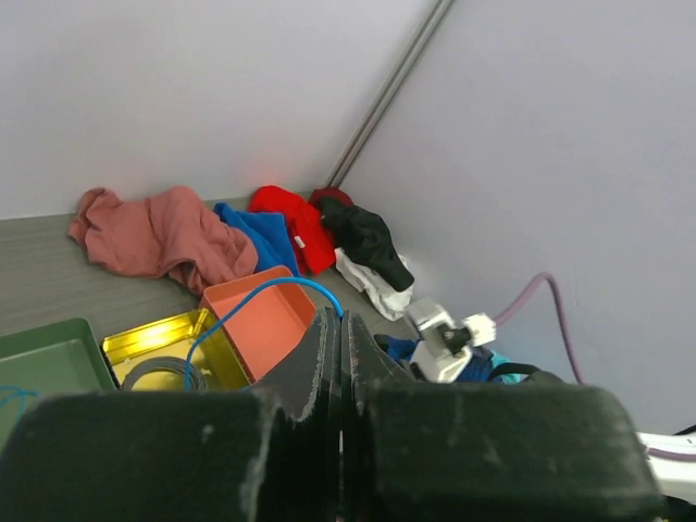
The depth at the surface at column 595, row 188 is 72.0 cm.
Taking depth into account, the surface at column 134, row 59 and the surface at column 63, row 179 are 24.0 cm apart.
In this image, the depth of the surface at column 266, row 239 is roughly 87.8 cm.
In the real scene, the surface at column 413, row 210 and the surface at column 266, row 239 are separated by 34.5 cm, point to point.
From where the picture was taken, the surface at column 134, row 59 is about 60.3 cm away.
